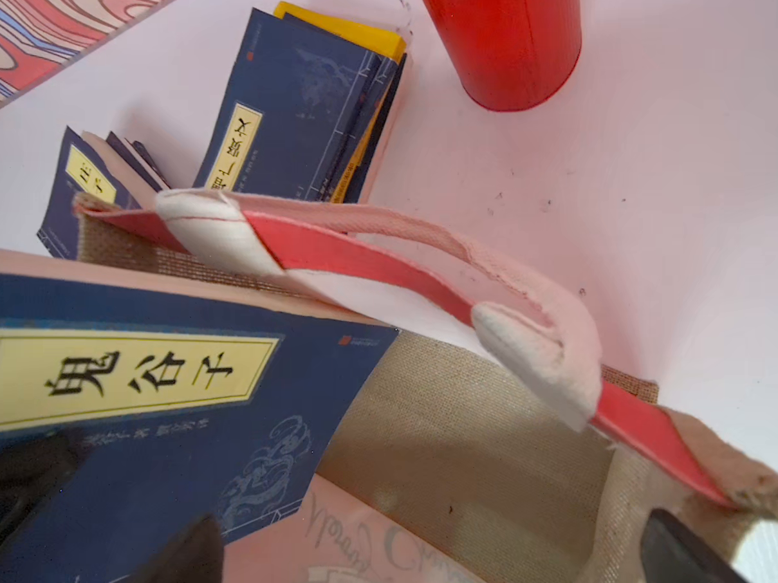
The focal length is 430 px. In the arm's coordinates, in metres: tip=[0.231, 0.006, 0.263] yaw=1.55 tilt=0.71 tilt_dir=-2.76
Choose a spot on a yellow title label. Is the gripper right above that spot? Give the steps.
Yellow title label: at (112, 376)
Going straight down, the gripper lands at: (540, 421)
Error right in the picture ≈ -0.113 m
Error up in the picture ≈ 0.031 m
Picture right, in the arm's axes = (cos(yaw), sin(yaw)) = (cos(1.55), sin(1.55)) = (0.021, 1.000)
Picture up, in the arm's axes = (-sin(yaw), cos(yaw)) = (-1.000, 0.021)
Move = error right × picture right + error up × picture up = -0.113 × (0.021, 1.000) + 0.031 × (-1.000, 0.021) = (-0.033, -0.112) m
Target = tip + move = (0.231, 0.006) + (-0.033, -0.112) = (0.198, -0.106) m
Distance to move = √((-0.033)² + (-0.112)²) = 0.117 m
Lined up (within 0.02 m)? 0.117 ≥ 0.02, so no
